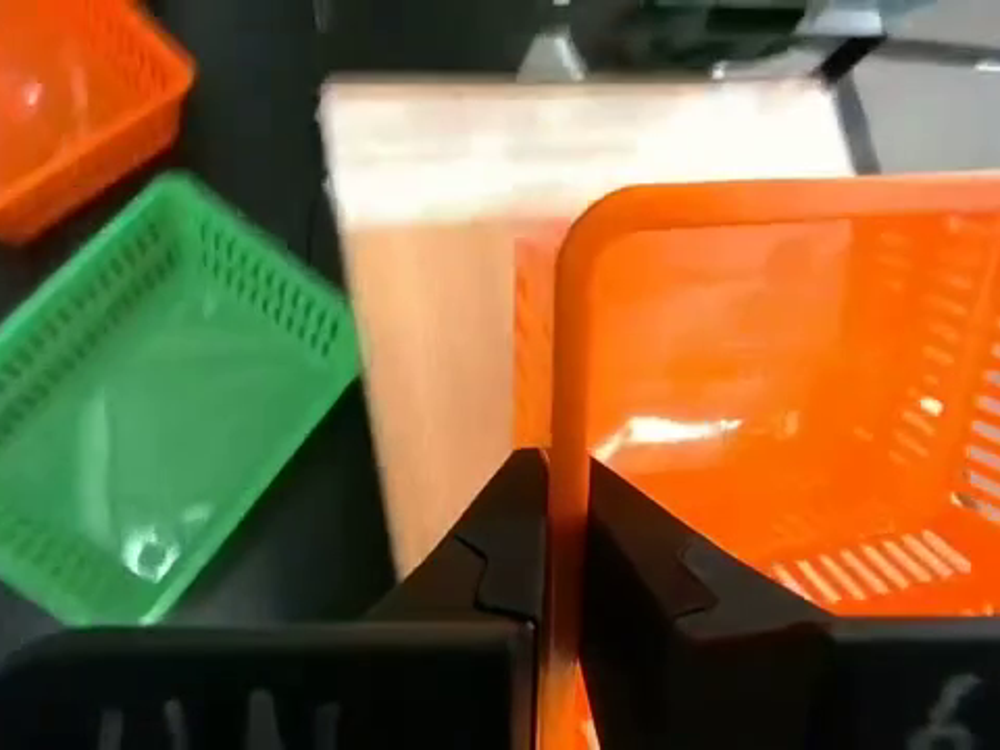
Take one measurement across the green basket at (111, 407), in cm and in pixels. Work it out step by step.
Actual span ≈ 11.2 cm
Edge pixels: (9, 315), (250, 507)
Span in pixels = √((250 − 9)² + (507 − 315)²) = 308 px
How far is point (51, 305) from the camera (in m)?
0.254
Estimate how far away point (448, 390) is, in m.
0.197
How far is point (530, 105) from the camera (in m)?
0.224
